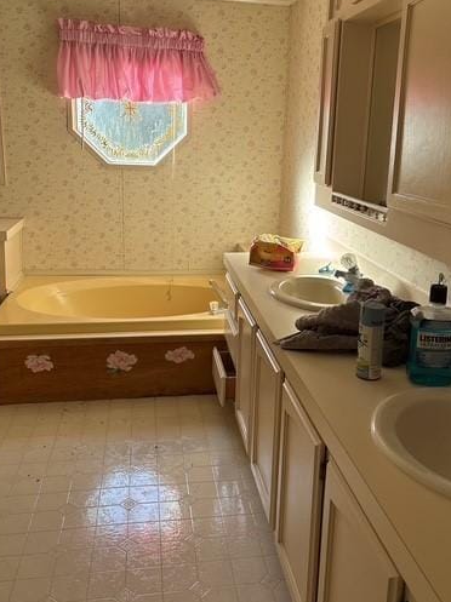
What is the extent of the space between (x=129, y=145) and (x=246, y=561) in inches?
105

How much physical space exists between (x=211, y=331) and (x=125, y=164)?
52.4 inches

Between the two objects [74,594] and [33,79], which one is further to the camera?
[33,79]

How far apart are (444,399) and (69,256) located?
2.99 m

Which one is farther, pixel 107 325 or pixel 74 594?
pixel 107 325

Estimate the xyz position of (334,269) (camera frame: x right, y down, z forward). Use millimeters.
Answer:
(465, -136, 2465)

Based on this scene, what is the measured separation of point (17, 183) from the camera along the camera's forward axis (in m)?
3.64

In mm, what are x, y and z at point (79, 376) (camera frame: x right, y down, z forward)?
(-764, 391, 3076)

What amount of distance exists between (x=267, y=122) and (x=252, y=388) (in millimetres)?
2257

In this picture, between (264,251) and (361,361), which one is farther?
(264,251)

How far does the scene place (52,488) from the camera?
2.35 metres

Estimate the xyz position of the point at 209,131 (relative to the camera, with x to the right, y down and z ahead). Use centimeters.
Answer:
(-11, -112, 375)

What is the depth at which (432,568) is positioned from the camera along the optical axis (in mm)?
828

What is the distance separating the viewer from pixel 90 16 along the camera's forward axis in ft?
11.3

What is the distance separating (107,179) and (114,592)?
2565mm

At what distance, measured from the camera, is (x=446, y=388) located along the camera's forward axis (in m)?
1.39

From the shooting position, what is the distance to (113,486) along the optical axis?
7.79 ft

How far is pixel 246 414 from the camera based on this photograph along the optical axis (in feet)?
7.56

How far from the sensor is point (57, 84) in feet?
11.5

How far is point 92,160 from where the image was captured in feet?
12.1

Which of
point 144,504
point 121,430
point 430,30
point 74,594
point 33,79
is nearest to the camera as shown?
point 430,30

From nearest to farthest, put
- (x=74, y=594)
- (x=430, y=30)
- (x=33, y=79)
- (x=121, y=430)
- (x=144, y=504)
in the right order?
1. (x=430, y=30)
2. (x=74, y=594)
3. (x=144, y=504)
4. (x=121, y=430)
5. (x=33, y=79)

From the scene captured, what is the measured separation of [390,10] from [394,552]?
168 cm
